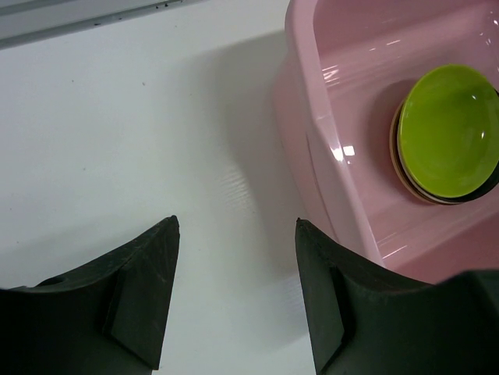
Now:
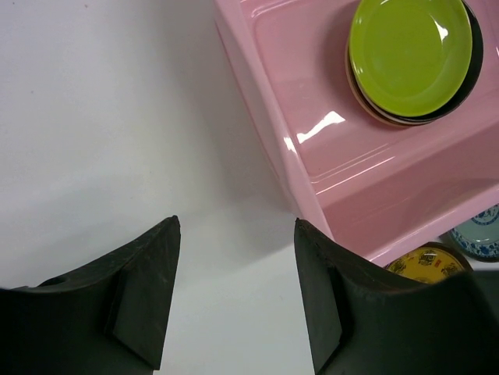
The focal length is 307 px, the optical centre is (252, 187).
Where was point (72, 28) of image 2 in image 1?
[128, 105]
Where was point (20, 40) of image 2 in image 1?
[75, 117]
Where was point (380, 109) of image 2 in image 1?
[423, 190]
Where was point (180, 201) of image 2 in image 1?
[228, 280]
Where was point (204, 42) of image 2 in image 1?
[256, 120]
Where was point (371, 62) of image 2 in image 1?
[416, 146]
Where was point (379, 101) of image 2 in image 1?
[423, 183]
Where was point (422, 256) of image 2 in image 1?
hidden
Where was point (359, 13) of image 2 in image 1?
[407, 102]
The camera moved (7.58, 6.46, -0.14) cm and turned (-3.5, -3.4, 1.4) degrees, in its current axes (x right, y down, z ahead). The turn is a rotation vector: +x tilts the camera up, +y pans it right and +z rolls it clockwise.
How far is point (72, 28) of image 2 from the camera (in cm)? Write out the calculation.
Same point in image 1: (128, 105)
Lens distortion: small
Without the rotation = (128, 105) rotated by (3.5, 3.4, -1.4) degrees = (145, 89)
Disparity in x = 145 - 72 = 73 px
Pixels from centre = 145 - 252 = -107 px
Depth = (focal length * move right - pixels from centre * move ahead) / disparity = (307 * 7.58 - (-107) * (-0.14)) / 73 = (2327.06 - 14.98) / 73 = 2312.08 / 73 = 31.7 cm
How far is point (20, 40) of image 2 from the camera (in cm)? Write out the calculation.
Same point in image 1: (75, 117)
Lens distortion: small
Without the rotation = (75, 117) rotated by (3.5, 3.4, -1.4) degrees = (94, 104)
Disparity in x = 94 - 20 = 74 px
Pixels from centre = 94 - 252 = -158 px
Depth = (focal length * move right - pixels from centre * move ahead) / disparity = (307 * 7.58 - (-158) * (-0.14)) / 74 = (2327.06 - 22.12) / 74 = 2304.94 / 74 = 31.1 cm
